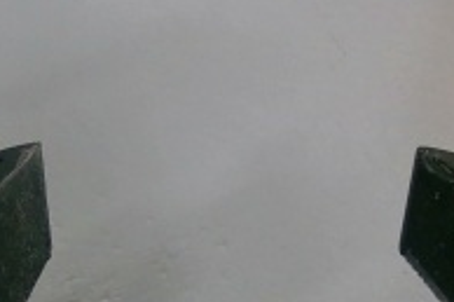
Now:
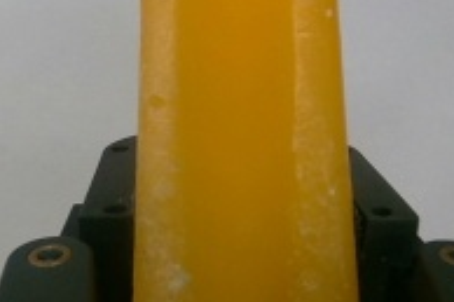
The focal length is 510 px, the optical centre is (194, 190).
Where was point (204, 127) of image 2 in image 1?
out of view
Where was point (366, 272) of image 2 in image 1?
on the gripper
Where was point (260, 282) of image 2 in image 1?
out of view
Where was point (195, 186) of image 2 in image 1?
out of view
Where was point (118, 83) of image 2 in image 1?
out of view
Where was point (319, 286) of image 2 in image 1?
moved
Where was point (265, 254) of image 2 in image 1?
out of view
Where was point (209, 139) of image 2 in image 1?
out of view
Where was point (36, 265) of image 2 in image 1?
on the gripper
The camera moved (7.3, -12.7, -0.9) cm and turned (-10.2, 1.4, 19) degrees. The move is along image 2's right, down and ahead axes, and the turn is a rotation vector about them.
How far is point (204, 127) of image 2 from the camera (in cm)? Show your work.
Match in image 1: out of view, so can't triangulate
Depth ≈ 6.7 cm
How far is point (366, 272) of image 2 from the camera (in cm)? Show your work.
Match in image 1: it moves with the camera, so can't triangulate
Depth ≈ 7.8 cm
